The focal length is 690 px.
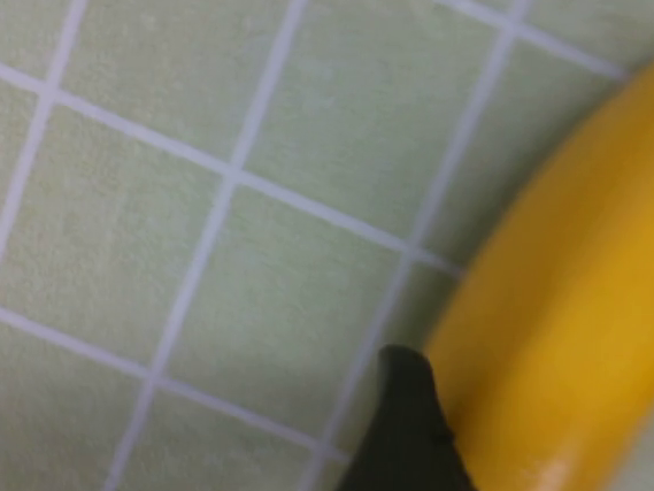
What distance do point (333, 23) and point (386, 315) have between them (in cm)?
6.3

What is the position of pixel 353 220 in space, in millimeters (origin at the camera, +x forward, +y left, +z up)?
(150, -6, 5)

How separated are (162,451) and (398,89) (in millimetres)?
101

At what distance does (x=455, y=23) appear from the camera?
5.55 inches

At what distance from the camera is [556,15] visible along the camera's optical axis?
138mm

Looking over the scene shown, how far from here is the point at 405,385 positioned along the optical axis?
9.8 centimetres

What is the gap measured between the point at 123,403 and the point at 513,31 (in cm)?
12.0

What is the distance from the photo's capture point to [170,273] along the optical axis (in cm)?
16.0

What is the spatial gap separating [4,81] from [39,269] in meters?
0.043

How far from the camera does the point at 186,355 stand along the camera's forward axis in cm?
16.3

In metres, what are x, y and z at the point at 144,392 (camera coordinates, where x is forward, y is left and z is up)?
(0.165, 0.044, -0.035)

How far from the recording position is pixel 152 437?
16.7 cm

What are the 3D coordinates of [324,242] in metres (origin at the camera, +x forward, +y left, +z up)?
(0.155, 0.001, 0.001)

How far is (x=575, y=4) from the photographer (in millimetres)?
137

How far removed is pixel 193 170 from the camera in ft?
0.509

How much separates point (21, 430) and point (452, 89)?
0.129m

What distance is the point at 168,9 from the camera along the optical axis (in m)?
0.150

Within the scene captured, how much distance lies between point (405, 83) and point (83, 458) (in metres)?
0.117
